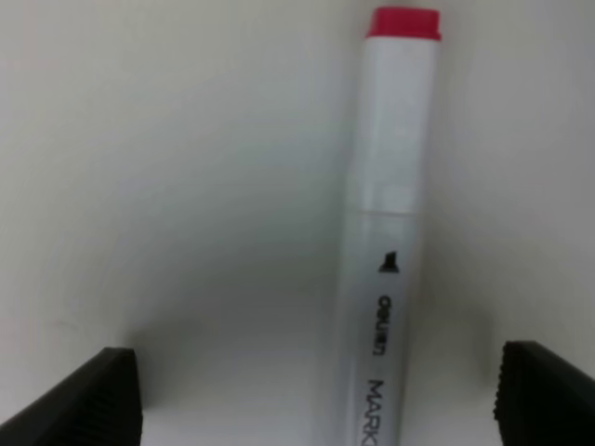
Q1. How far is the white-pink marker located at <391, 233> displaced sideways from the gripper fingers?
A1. Right 1.3 cm

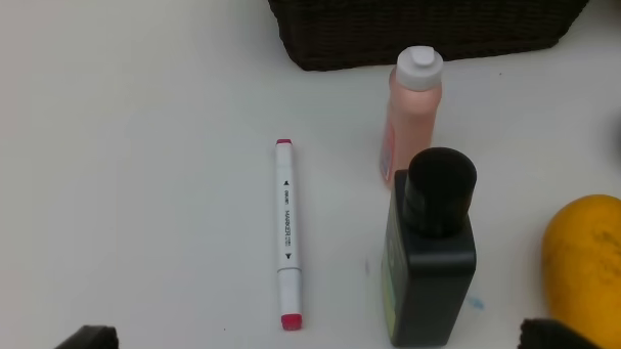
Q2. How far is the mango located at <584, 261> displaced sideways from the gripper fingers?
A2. Right 16.0 cm

